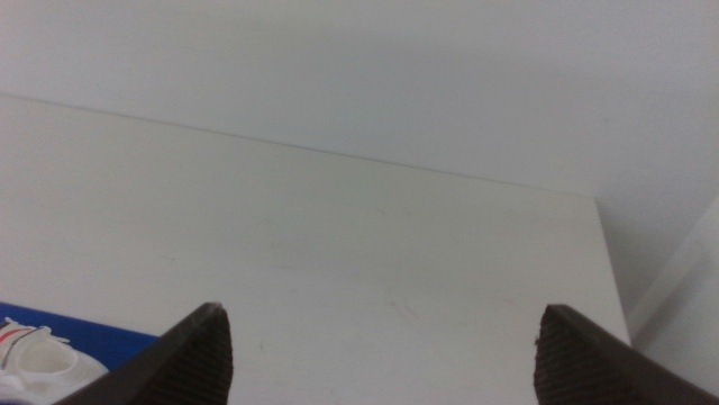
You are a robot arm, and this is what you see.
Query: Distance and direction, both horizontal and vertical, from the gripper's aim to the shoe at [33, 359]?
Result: left by 0.264 metres; down by 0.182 metres
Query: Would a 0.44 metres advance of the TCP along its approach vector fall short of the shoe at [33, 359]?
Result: no
